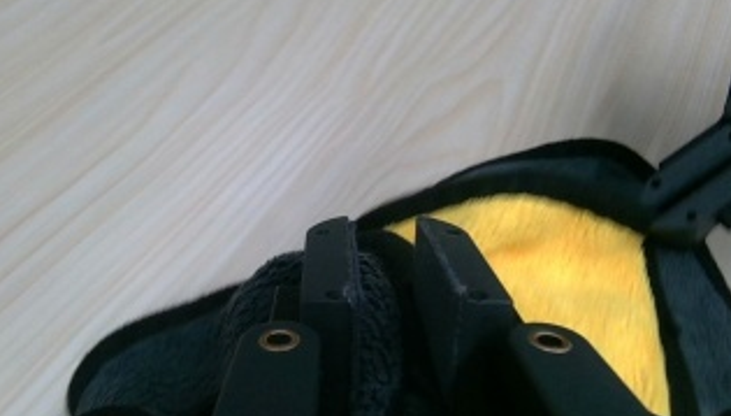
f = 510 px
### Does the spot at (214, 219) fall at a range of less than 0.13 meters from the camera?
no

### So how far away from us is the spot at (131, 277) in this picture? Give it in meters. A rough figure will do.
0.19 meters

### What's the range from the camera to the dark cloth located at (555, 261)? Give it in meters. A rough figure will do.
0.17 meters

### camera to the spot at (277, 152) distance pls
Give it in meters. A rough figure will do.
0.23 meters

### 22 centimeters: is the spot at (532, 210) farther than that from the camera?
no

